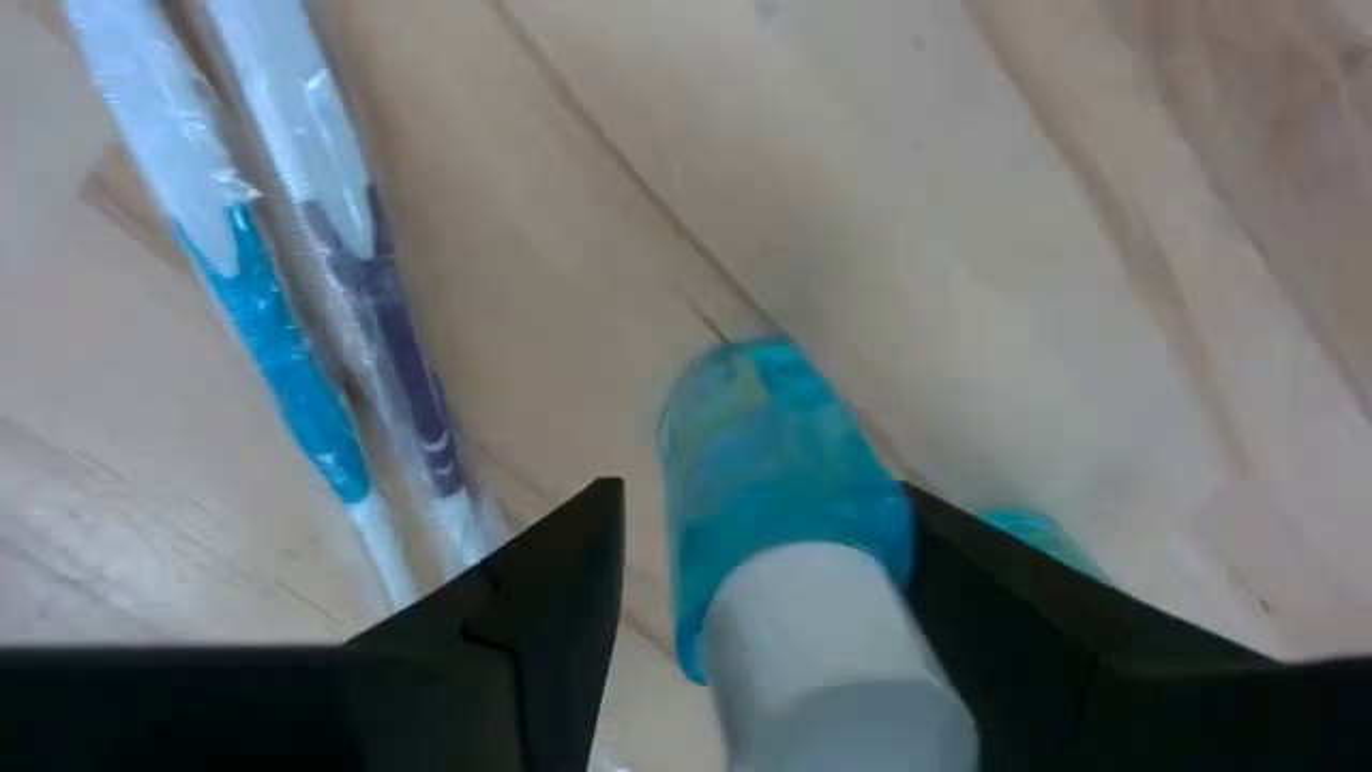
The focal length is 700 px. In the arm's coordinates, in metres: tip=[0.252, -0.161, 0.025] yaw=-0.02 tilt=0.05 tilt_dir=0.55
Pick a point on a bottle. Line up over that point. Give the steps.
Bottle: at (802, 644)
Spot straight below the gripper: (730, 417)
Gap right in the image ≈ -0.002 m
Gap up in the image ≈ 0.012 m (measured parallel to the ground, though from here the point appears below the landing spot)
Image right, in the arm's axes = (cos(yaw), sin(yaw)) = (cos(-0.02), sin(-0.02)) = (1.000, -0.020)
Image up, in the arm's axes = (-sin(yaw), cos(yaw)) = (0.020, 1.000)
Move = gap right × image right + gap up × image up = -0.002 × (1.000, -0.020) + 0.012 × (0.020, 1.000) = (-0.002, 0.012) m
Goal = tip + move = (0.252, -0.161) + (-0.002, 0.012) = (0.250, -0.149) m
Length of the move = √((-0.002)² + 0.012²) = 0.012 m
Lined up before the move (within 0.02 m)? 0.012 < 0.02, so yes
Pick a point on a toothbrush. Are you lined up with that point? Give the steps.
Toothbrush: at (151, 82)
Spot straight below the gripper: (730, 417)
Gap right in the image ≈ -0.097 m
Gap up in the image ≈ 0.063 m
Image right, in the arm's axes = (cos(yaw), sin(yaw)) = (cos(-0.02), sin(-0.02)) = (1.000, -0.020)
Image up, in the arm's axes = (-sin(yaw), cos(yaw)) = (0.020, 1.000)
Move = gap right × image right + gap up × image up = -0.097 × (1.000, -0.020) + 0.063 × (0.020, 1.000) = (-0.096, 0.065) m
Goal = tip + move = (0.252, -0.161) + (-0.096, 0.065) = (0.156, -0.096) m
Length of the move = √((-0.096)² + 0.065²) = 0.116 m
Lined up (within 0.02 m)? 0.116 ≥ 0.02, so no
